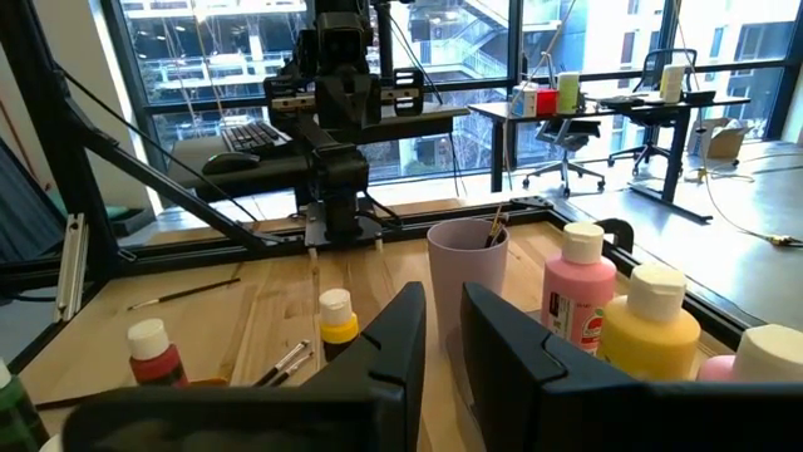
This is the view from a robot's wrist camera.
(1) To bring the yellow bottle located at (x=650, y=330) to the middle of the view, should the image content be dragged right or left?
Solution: left
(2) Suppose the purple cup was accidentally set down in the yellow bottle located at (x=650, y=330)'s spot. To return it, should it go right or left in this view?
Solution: left
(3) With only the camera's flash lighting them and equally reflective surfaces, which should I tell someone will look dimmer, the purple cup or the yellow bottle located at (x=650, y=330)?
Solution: the purple cup
